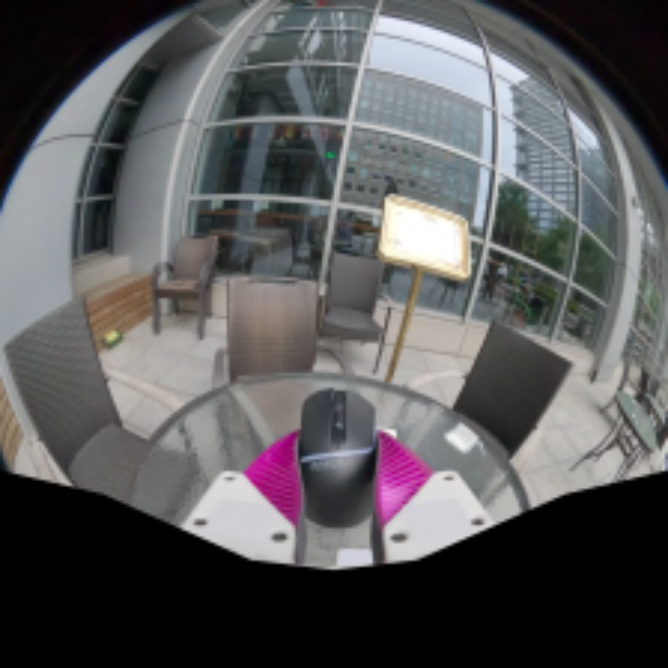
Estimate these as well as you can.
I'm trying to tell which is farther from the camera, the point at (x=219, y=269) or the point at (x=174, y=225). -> The point at (x=219, y=269)
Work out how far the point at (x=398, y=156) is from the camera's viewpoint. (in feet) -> Roughly 7.4 ft
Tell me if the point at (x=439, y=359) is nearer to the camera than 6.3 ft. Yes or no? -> No
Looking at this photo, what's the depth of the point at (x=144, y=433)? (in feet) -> Roughly 3.9 ft
